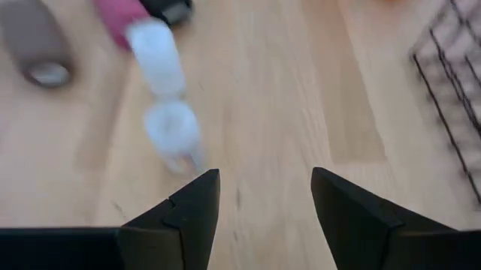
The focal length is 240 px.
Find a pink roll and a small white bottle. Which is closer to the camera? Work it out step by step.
Pink roll: at (119, 11), depth ≈ 22.6 cm
Small white bottle: at (149, 34), depth ≈ 17.6 cm
Compare the depths: 17.6 < 22.6
Answer: small white bottle
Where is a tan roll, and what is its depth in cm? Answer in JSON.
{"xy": [34, 37], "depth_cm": 20.8}
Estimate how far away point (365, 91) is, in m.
0.230
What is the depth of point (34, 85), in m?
0.223
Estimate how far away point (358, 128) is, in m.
0.213
